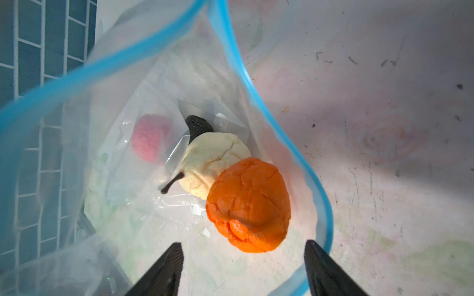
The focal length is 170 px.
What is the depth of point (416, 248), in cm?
12.8
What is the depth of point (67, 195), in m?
0.53
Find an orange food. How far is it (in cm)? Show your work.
Pixel: (247, 204)
Edges: (221, 173), (284, 236)
Span in pixels = sqrt((284 - 221)^2 + (236 - 173)^2) = 89 px
Actual span ≈ 5.7 cm
Distance = focal length * actual span / span in pixels = 170 * 5.7 / 89 = 10.9 cm
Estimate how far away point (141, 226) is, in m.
0.35
